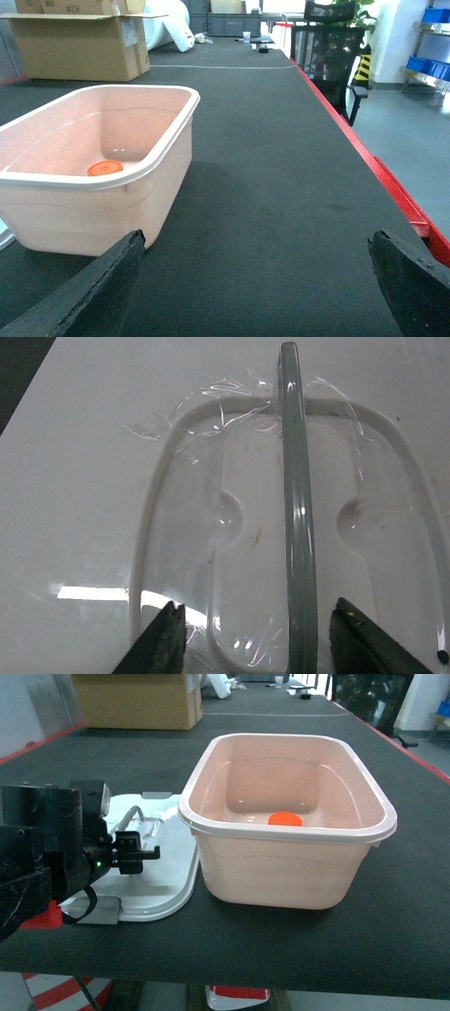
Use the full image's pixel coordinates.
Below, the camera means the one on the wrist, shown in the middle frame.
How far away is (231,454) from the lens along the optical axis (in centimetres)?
13.6

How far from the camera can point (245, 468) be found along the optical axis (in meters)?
0.13

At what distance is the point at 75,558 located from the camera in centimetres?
13.1

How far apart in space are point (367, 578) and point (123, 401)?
12.5 centimetres

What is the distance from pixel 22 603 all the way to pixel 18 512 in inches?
1.47

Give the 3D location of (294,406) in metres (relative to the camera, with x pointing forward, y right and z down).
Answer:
(0.139, 0.024, -0.034)

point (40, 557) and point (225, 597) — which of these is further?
point (40, 557)

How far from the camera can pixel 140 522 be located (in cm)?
12.6

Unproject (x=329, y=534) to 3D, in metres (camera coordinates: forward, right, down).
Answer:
(0.114, 0.030, 0.008)

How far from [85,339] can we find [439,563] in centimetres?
17.7

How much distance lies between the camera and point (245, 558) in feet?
0.37

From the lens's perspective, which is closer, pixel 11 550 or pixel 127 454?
pixel 11 550

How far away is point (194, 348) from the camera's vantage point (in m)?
0.19

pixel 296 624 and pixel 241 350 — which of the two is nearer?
pixel 296 624

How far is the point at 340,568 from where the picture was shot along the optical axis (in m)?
0.11

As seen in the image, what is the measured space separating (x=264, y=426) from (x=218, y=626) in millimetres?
75

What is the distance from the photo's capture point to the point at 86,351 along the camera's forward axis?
18.3cm
